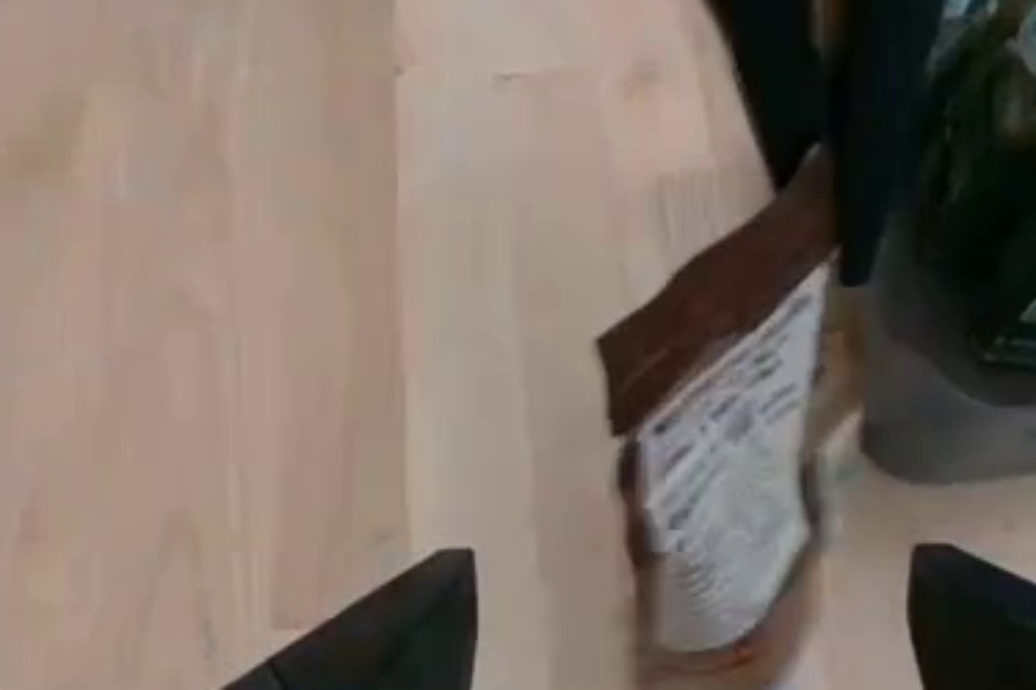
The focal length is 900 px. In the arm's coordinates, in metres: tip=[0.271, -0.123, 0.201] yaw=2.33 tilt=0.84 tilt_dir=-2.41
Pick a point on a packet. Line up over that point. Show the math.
Packet: at (725, 473)
Where the gripper would land: (664, 654)
Offset right in the picture ≈ 0.006 m
Offset up in the picture ≈ 0.019 m
Picture right, in the arm's axes = (cos(yaw), sin(yaw)) = (cos(2.33), sin(2.33)) = (-0.688, 0.725)
Picture up, in the arm's axes = (-sin(yaw), cos(yaw)) = (-0.725, -0.688)
Move = offset right × picture right + offset up × picture up = 0.006 × (-0.688, 0.725) + 0.019 × (-0.725, -0.688) = (-0.018, -0.009) m
Target = tip + move = (0.271, -0.123) + (-0.018, -0.009) = (0.253, -0.132) m
Distance to move = √((-0.018)² + (-0.009)²) = 0.02012 m
Lined up already (within 0.02 m)? 0.02012 ≥ 0.02, so no
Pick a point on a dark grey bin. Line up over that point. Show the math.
Dark grey bin: at (1018, 412)
Where the gripper would land: (664, 654)
Offset right in the picture ≈ 0.116 m
Offset up in the picture ≈ 0.095 m
Picture right, in the arm's axes = (cos(yaw), sin(yaw)) = (cos(2.33), sin(2.33)) = (-0.688, 0.725)
Picture up, in the arm's axes = (-sin(yaw), cos(yaw)) = (-0.725, -0.688)
Move = offset right × picture right + offset up × picture up = 0.116 × (-0.688, 0.725) + 0.095 × (-0.725, -0.688) = (-0.149, 0.019) m
Target = tip + move = (0.271, -0.123) + (-0.149, 0.019) = (0.122, -0.104) m
Distance to move = √((-0.149)² + 0.019²) = 0.150 m
Lined up already (within 0.02 m)? 0.150 ≥ 0.02, so no
